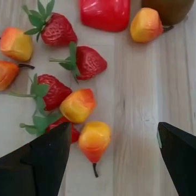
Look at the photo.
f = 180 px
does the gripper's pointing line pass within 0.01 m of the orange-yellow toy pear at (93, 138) Nope
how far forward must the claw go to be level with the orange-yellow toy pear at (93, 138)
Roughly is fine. 0.03 m
